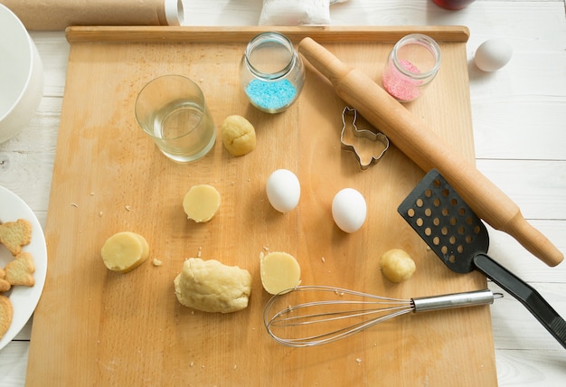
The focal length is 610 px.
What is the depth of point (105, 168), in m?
0.79
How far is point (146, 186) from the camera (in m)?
0.78
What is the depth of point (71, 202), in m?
0.78
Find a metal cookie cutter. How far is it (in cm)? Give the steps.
Pixel: (362, 135)
Opposite edges: (342, 110), (377, 161)
Size in the image = sqrt((377 - 342)**2 + (161 - 110)**2) = 62 px
Physical size ~ 8.0 cm
Distance from the camera = focal length * physical size / size in the image = 610 * 8.0 / 62 = 78.7 cm
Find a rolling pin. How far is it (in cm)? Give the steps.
Pixel: (429, 149)
Opposite edges: (302, 41), (561, 261)
Size in the image = sqrt((561 - 302)**2 + (261 - 41)**2) = 340 px
Physical size ~ 42.2 cm
Distance from the camera = focal length * physical size / size in the image = 610 * 42.2 / 340 = 75.7 cm
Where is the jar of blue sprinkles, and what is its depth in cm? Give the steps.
Pixel: (271, 72)
Opposite edges: (268, 33), (275, 112)
Size in the image = sqrt((275 - 268)**2 + (112 - 33)**2) = 79 px
Physical size ~ 10.2 cm
Distance from the camera = focal length * physical size / size in the image = 610 * 10.2 / 79 = 78.8 cm
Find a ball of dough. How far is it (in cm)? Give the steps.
Pixel: (212, 286)
Opposite edges: (174, 280), (250, 292)
Size in the image = sqrt((250 - 174)**2 + (292 - 280)**2) = 77 px
Physical size ~ 9.2 cm
Distance from the camera = focal length * physical size / size in the image = 610 * 9.2 / 77 = 72.9 cm
